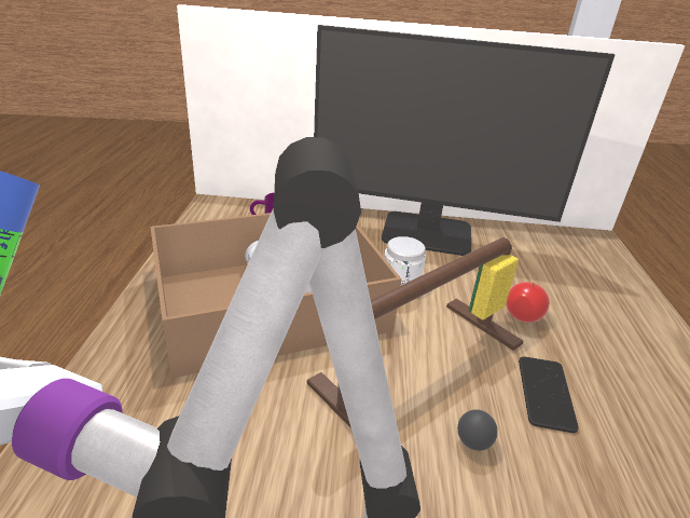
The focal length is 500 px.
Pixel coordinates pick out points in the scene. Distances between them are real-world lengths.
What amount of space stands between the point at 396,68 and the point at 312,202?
88.3 cm

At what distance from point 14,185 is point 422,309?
30.45 inches

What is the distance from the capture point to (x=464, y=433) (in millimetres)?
715

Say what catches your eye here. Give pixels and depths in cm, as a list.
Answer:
- monitor [456,124]: 112.3 cm
- phone [547,395]: 82.5 cm
- sponge [493,286]: 85.5 cm
- ball [478,430]: 70.5 cm

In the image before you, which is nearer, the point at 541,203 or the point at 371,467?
the point at 371,467

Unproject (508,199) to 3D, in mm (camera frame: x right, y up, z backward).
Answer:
(386, 141, -1189)

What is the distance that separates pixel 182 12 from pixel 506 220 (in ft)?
3.200

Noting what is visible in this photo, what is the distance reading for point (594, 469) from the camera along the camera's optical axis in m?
0.720

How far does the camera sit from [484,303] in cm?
87.6

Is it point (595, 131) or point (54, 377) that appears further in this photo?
point (595, 131)

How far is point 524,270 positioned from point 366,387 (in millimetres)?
864

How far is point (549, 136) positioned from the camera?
1098 millimetres

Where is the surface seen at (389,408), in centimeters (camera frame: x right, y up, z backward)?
(3.8, -12.8, -43.1)

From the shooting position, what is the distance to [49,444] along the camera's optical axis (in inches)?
12.16

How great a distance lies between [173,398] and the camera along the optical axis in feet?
2.560

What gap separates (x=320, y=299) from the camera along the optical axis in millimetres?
357

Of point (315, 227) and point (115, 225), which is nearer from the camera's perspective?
point (315, 227)

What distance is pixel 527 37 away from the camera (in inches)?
45.34
